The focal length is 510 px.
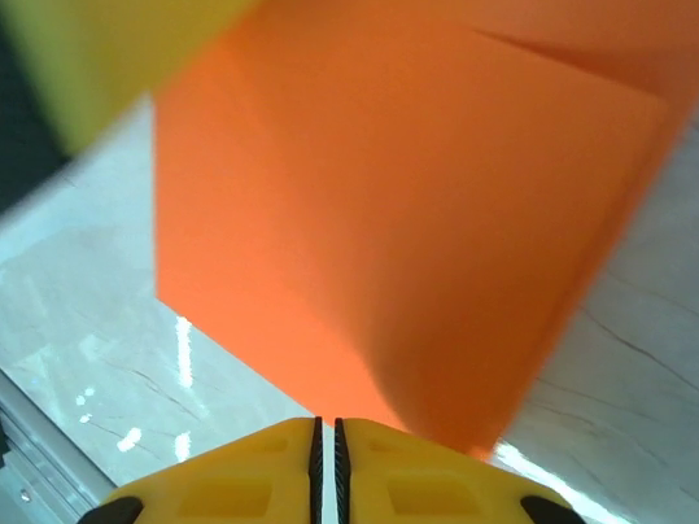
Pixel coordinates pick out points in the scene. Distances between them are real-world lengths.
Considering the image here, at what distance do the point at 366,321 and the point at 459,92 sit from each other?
47mm

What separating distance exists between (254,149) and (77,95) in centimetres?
5.6

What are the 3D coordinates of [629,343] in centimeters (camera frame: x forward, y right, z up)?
(7.5, 4.0, -1.2)

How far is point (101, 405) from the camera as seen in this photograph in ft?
0.668

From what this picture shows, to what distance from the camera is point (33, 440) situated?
0.290 metres

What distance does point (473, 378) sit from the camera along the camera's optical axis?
9.3 centimetres

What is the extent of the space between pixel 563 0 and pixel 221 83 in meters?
0.062

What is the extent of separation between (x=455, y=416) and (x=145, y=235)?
91mm

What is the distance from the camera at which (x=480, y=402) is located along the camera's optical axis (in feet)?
0.309

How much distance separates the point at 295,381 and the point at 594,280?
2.88 inches

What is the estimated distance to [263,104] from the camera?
0.306 feet

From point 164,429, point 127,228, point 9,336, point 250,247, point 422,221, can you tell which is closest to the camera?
point 422,221

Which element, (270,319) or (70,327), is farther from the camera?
(70,327)

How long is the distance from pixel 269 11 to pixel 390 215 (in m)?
0.041

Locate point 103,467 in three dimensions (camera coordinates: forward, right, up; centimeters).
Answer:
(23.3, -11.6, -9.7)

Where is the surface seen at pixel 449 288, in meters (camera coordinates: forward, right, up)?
(0.088, 0.017, -0.004)

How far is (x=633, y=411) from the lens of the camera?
0.259ft

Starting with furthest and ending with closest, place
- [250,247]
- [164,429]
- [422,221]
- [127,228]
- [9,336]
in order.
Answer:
[9,336] > [164,429] > [127,228] > [250,247] > [422,221]

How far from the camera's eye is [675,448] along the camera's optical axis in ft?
0.255

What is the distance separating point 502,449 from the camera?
0.096 meters

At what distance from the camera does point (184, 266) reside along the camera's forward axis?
0.130m

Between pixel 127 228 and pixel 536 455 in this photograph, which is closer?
pixel 536 455

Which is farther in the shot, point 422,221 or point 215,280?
point 215,280
